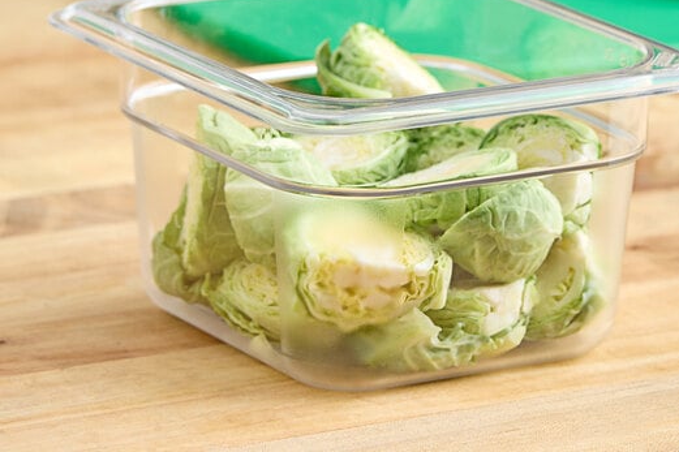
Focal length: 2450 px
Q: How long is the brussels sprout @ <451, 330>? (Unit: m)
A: 0.055 meters
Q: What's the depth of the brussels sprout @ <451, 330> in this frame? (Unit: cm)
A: 75.2 centimeters
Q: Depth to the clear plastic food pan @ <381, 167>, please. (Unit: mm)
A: 747 millimeters
